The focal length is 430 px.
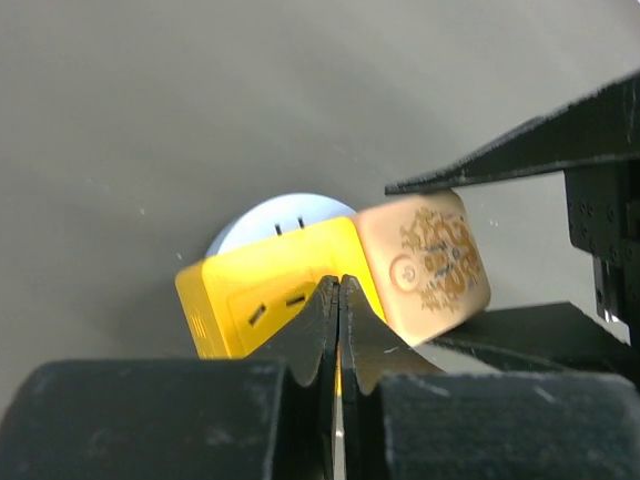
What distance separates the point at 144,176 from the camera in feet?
0.687

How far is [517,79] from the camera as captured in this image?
1.096 feet

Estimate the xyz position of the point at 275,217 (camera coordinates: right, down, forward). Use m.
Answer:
(-0.019, -0.010, 0.191)

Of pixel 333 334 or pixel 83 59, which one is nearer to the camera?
pixel 333 334

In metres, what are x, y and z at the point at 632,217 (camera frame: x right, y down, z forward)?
(0.105, -0.007, 0.140)

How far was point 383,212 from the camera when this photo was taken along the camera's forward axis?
168 millimetres

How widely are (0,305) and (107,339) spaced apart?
0.140 feet

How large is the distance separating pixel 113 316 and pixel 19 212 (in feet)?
0.193

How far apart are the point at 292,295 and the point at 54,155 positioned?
0.132 meters

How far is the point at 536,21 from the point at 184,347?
1.218 feet

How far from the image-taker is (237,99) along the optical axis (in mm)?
233

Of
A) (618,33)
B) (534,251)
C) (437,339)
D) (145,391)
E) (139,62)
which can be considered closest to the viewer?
(145,391)

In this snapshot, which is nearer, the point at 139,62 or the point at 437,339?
the point at 437,339

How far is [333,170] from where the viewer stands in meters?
0.254

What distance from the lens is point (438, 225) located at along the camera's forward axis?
177mm

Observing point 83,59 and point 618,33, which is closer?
point 83,59

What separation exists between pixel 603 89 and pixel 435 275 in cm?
8.7

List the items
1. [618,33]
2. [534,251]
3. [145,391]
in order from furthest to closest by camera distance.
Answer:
[618,33], [534,251], [145,391]

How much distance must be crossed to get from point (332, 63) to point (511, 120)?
155 millimetres

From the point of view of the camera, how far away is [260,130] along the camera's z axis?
23.7cm

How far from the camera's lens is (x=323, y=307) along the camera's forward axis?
4.42 inches

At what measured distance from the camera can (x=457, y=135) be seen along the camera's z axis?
0.982 feet

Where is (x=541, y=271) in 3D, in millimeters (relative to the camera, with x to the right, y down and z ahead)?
(168, 24, 321)
